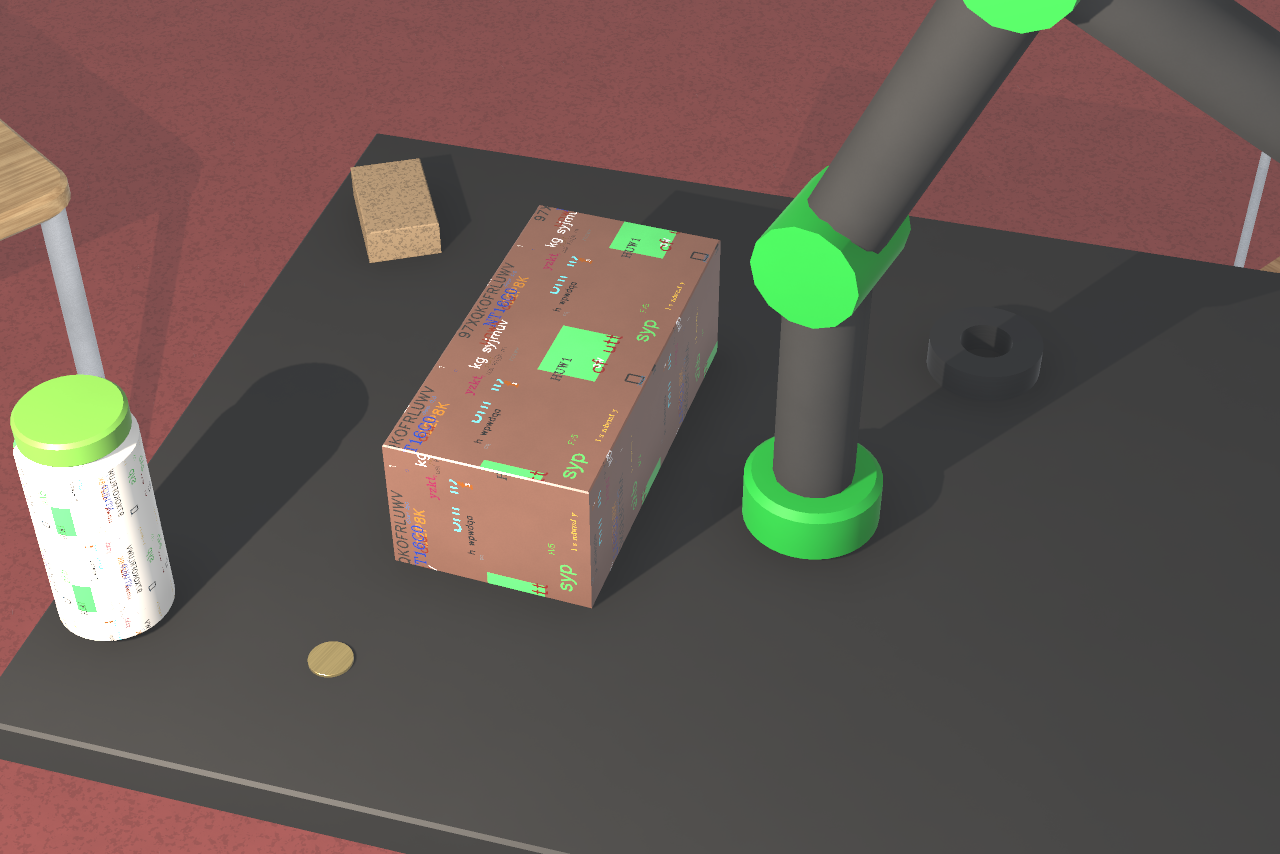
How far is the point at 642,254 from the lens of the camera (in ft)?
3.788

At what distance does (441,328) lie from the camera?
1240 mm

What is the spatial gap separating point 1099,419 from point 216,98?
2114 millimetres

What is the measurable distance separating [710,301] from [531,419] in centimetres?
18.0

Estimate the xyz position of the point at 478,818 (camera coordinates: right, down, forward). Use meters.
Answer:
(-0.078, 0.190, 0.952)

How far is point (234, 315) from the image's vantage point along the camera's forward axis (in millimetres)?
2602

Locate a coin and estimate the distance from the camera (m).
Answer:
(330, 659), 1.027 m

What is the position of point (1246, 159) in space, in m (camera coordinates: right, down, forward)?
(0.890, -0.392, 2.880)

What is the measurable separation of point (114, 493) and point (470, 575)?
0.201 metres

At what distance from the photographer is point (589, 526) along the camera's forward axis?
1.016 m

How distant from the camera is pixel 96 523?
0.978 metres

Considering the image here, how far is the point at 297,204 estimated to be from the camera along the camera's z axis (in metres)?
2.795

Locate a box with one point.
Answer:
[555,405]

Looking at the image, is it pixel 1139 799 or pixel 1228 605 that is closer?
pixel 1139 799

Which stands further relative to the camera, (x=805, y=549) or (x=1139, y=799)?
(x=805, y=549)

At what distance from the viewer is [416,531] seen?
3.487 feet

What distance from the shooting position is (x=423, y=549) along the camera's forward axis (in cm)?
107.0

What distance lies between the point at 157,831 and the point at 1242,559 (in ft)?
4.097
